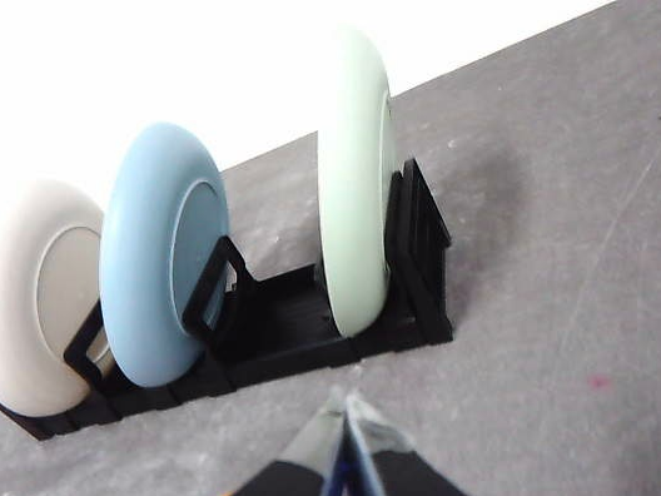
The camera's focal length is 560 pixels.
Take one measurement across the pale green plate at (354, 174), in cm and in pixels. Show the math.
Actual span ≈ 17.9 cm
Edges: (353, 25), (362, 329)
Span in the image = sqrt((362 - 353)^2 + (329 - 25)^2) = 304 px
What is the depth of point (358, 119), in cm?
28.8
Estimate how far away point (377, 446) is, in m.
0.101
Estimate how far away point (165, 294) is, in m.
0.378
